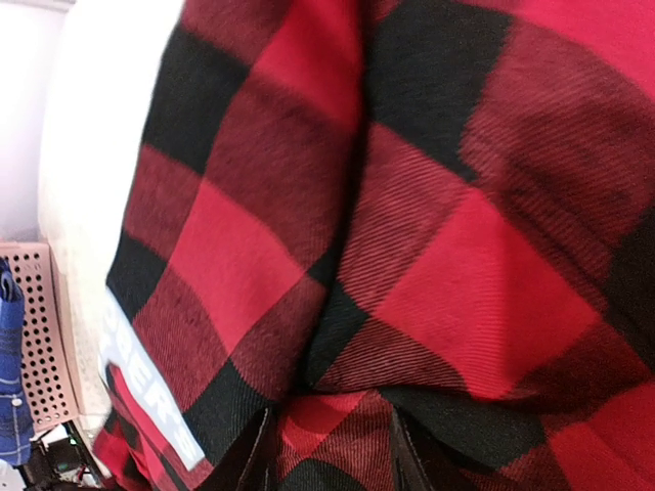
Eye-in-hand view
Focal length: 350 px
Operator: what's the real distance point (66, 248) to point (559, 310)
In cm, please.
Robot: Around 42.9 centimetres.
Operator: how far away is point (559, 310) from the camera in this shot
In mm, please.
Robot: 66 millimetres from the camera.
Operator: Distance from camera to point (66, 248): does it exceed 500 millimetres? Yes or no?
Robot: no
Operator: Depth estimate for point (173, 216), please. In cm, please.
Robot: Estimated at 12.0 centimetres.
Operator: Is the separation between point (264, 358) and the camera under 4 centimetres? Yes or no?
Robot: no
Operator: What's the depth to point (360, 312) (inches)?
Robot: Approximately 3.6 inches.
